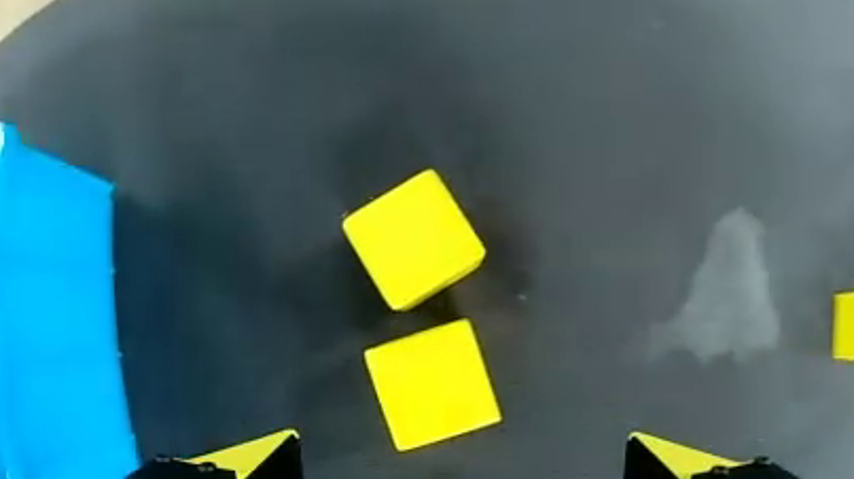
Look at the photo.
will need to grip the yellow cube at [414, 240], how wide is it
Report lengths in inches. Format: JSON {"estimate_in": 1.2}
